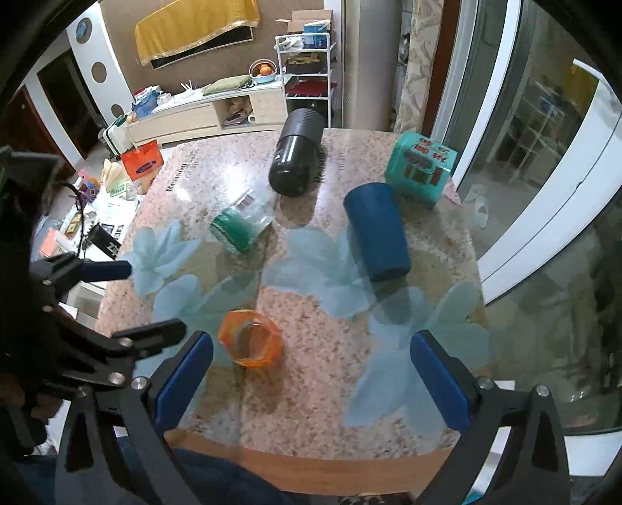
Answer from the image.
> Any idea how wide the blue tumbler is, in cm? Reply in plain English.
I'd say 6 cm.
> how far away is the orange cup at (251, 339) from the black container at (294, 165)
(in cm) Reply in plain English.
Estimated: 25 cm.
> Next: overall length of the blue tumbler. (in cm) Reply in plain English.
Best guess, 13 cm.
